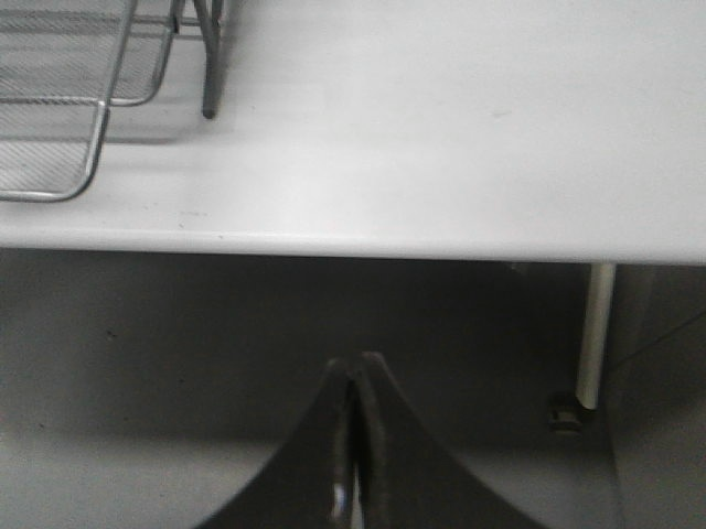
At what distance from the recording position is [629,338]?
2.888 feet

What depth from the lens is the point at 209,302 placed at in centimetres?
122.8

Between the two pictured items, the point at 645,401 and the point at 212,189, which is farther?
the point at 645,401

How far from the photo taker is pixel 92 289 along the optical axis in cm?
124.7

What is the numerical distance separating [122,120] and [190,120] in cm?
5.6

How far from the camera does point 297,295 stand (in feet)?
4.03

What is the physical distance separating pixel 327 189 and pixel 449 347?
0.82 meters

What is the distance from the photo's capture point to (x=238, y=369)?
3.820ft

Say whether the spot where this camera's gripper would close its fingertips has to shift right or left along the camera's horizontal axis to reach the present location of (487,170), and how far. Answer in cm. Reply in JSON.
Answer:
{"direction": "right", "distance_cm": 10.6}

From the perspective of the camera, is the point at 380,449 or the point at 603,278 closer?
the point at 380,449

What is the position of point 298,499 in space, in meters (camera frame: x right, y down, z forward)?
(-0.006, 0.030, 0.065)

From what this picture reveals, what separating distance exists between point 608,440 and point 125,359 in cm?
99.3

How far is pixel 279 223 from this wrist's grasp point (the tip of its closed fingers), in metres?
0.31

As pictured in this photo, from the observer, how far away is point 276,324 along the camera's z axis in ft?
3.95

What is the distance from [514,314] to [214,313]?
2.187 feet

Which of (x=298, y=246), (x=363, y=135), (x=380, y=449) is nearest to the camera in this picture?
(x=380, y=449)

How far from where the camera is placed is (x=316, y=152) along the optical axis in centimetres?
44.1

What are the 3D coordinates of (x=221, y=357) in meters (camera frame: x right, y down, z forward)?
(-0.277, 0.229, 1.176)

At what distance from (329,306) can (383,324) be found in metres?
0.13

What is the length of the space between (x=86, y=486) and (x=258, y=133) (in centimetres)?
93.1

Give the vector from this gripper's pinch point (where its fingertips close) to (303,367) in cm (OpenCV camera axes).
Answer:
(-10.1, 21.6, 104.8)

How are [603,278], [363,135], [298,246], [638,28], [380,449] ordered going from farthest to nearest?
[603,278]
[638,28]
[363,135]
[298,246]
[380,449]

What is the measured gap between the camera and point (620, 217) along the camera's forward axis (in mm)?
412

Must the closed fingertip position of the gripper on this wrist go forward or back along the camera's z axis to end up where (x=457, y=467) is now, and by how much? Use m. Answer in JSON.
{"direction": "back", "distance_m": 0.044}

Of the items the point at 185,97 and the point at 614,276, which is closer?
the point at 185,97

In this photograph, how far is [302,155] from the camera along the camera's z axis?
44.0cm

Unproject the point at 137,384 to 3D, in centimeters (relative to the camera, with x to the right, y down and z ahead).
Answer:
(-44.8, 28.0, 115.5)
